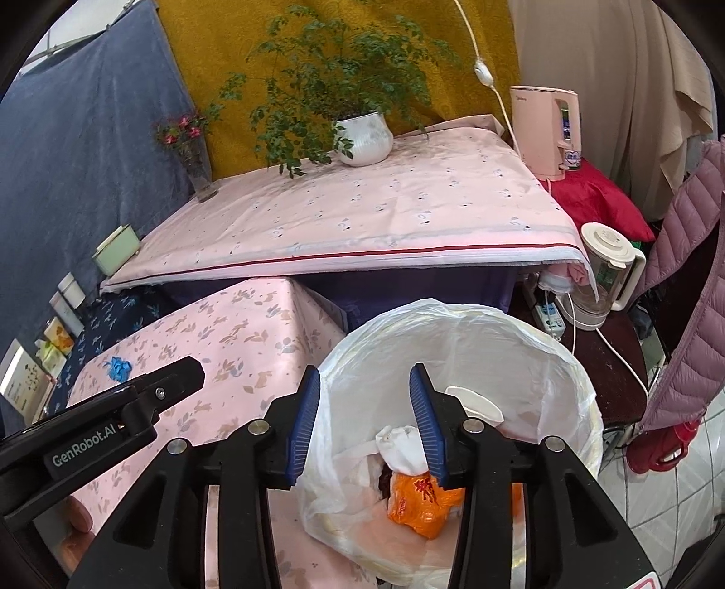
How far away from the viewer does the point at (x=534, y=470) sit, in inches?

approx. 2.4 inches

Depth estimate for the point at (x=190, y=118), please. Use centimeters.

approx. 76.9 centimeters

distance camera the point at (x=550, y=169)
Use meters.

approx. 0.516 meters

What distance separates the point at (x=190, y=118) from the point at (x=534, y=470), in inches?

approx. 50.8 inches

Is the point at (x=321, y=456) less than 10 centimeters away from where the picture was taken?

no

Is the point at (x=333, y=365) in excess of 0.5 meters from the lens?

no

